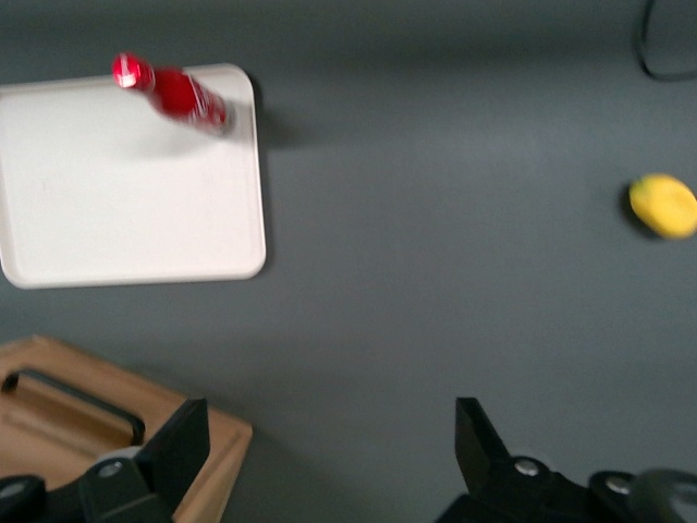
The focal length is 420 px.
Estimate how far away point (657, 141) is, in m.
0.506
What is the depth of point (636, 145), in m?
0.509
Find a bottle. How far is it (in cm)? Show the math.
Pixel: (175, 95)
Opposite edges: (160, 112), (185, 73)
Size in pixels = √((185 - 160)² + (112 - 73)²) = 46 px
Actual size ≈ 4.9 cm
Depth = focal length · actual size / size in pixels = 420 · 4.9 / 46 = 44.7 cm
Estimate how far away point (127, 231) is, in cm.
56.9
